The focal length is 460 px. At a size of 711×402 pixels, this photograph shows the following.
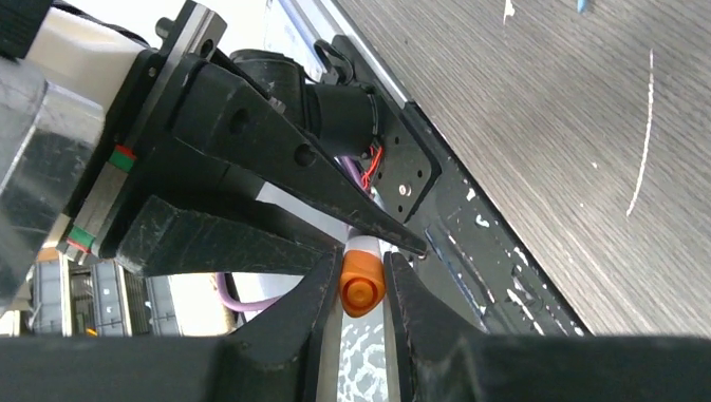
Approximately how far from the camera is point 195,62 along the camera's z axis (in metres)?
0.127

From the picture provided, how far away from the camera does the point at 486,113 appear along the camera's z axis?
0.305 m

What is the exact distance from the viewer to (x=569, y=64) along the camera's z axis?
0.249 metres

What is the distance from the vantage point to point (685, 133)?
20.1 cm

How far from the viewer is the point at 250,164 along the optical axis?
13.9cm

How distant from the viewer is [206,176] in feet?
0.477

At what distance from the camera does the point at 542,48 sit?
0.865 ft

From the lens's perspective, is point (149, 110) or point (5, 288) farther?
point (149, 110)

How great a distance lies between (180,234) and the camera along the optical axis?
5.15 inches

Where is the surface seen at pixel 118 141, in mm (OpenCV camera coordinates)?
(-65, -16, 128)

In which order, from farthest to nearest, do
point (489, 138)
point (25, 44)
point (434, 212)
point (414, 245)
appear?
point (434, 212), point (489, 138), point (414, 245), point (25, 44)

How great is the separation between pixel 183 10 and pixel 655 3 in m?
0.207

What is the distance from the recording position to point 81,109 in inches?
3.11

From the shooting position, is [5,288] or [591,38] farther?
[591,38]

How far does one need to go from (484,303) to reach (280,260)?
7.83 inches

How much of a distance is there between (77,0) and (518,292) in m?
0.553

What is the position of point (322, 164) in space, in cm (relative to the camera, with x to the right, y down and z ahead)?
(-1.1, -1.3, 16.1)

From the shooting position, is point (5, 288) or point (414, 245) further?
point (414, 245)

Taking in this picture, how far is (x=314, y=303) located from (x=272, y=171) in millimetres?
61

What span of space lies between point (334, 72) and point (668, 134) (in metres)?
0.306

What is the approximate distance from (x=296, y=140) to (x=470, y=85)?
0.665 ft

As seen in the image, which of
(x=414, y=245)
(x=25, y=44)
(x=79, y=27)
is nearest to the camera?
(x=25, y=44)

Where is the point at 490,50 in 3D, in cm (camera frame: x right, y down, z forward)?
(8.9, -9.9, 29.8)
